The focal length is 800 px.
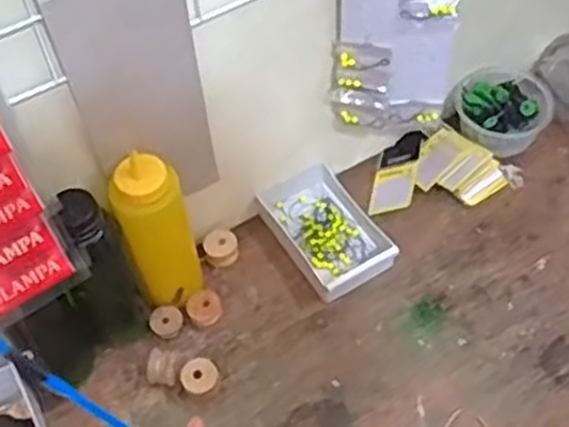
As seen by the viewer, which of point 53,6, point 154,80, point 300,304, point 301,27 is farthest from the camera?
point 300,304

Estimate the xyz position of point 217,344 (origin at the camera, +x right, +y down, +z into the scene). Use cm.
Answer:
(-6.4, 12.4, 75.9)

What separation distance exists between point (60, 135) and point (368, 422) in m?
0.365

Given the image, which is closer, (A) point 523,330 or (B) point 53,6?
(B) point 53,6

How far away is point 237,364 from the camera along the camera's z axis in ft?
2.439

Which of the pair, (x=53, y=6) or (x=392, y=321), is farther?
(x=392, y=321)

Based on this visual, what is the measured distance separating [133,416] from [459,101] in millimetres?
461

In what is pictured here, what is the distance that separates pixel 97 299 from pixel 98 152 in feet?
0.449

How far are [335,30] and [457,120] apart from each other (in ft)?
0.696

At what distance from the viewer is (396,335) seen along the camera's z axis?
0.761m

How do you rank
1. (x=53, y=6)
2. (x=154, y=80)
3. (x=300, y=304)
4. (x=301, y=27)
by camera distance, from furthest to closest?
(x=300, y=304)
(x=301, y=27)
(x=154, y=80)
(x=53, y=6)

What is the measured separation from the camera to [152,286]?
75.9 cm

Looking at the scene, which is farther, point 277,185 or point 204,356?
point 277,185

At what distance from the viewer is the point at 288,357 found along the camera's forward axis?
75.5 cm

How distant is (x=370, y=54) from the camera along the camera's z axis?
0.709 m

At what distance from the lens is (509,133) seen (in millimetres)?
835

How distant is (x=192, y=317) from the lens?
2.517ft

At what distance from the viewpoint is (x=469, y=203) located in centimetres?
81.5

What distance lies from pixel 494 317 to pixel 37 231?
43.1cm

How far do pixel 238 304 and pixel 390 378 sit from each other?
0.163 meters

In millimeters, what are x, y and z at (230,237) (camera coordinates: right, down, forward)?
(-54, 24, 802)

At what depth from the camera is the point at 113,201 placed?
665 mm

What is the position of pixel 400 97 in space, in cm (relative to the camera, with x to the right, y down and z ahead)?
(10.7, -10.7, 74.0)
